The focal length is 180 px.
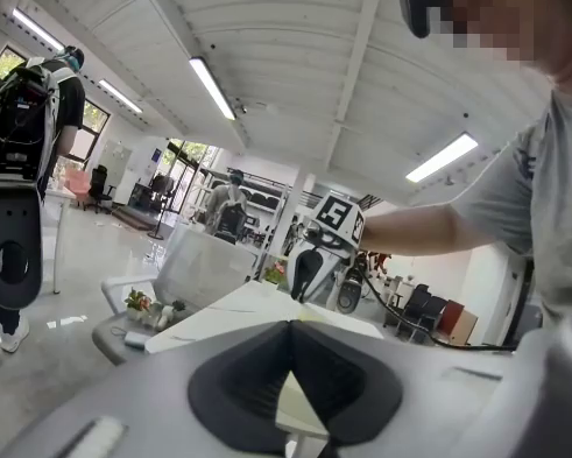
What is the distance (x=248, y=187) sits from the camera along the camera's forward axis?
344.4 cm

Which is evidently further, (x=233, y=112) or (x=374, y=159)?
(x=374, y=159)

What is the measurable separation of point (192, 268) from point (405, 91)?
2469 mm

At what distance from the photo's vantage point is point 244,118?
2983 mm

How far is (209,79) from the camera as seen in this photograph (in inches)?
66.35

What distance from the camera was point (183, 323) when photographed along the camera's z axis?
13.65 inches

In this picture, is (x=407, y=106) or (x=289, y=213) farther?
(x=289, y=213)

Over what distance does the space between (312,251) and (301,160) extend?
3.729m

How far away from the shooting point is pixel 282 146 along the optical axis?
3613mm

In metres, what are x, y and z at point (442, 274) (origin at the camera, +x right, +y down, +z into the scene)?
(3.358, 0.943, 2.978)

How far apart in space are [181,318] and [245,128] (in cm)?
364.2

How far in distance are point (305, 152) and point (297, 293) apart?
12.104 ft

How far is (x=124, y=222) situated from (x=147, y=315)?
4404 mm

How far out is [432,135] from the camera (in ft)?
5.636

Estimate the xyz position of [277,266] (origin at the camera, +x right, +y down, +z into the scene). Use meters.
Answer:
(-0.037, 0.171, 0.790)

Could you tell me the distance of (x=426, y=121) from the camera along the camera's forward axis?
5.180 feet

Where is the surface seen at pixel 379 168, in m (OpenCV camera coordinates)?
(1.755, -1.156, 3.025)

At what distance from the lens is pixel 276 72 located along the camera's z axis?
177.6 cm

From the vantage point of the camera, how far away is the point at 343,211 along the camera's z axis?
29.2 centimetres

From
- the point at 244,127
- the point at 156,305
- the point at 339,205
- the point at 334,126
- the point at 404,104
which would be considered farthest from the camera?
the point at 244,127

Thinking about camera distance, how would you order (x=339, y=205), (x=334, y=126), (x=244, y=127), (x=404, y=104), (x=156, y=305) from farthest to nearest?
(x=244, y=127) → (x=334, y=126) → (x=404, y=104) → (x=156, y=305) → (x=339, y=205)

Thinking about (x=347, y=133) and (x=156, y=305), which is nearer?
(x=156, y=305)

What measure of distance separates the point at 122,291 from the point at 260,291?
662 millimetres
